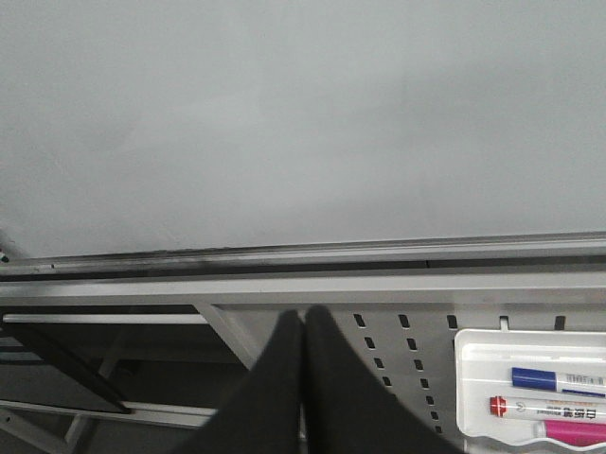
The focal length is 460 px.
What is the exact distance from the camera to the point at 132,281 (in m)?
0.43

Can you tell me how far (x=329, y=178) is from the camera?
28.1 centimetres

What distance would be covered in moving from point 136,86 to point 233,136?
0.06m

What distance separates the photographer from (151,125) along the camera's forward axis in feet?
0.91

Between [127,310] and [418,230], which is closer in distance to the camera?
[418,230]

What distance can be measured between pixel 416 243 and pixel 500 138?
0.317 ft

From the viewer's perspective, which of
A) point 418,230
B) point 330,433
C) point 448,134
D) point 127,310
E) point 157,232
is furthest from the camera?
point 127,310

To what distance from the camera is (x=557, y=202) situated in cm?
26.3

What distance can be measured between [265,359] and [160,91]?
0.21m

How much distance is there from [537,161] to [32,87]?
0.29 meters

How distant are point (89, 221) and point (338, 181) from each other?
0.21m

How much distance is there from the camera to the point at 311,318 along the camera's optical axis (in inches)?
4.11

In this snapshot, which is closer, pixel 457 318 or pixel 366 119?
pixel 366 119

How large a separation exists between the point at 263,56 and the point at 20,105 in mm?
164

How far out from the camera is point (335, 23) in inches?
8.27

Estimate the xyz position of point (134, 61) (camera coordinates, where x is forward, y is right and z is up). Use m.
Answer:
(0.246, -0.090, 0.082)

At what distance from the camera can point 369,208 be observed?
294mm

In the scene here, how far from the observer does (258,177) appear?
29.2cm

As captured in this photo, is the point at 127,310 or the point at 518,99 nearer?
the point at 518,99

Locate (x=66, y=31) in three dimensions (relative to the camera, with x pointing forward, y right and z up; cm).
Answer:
(24.0, -12.3, 9.6)

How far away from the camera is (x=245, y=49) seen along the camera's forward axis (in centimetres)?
22.8

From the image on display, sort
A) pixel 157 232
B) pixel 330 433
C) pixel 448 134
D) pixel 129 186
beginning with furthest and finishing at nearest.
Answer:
pixel 157 232
pixel 129 186
pixel 448 134
pixel 330 433

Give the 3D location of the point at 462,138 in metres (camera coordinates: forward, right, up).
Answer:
(0.243, 0.081, 0.041)
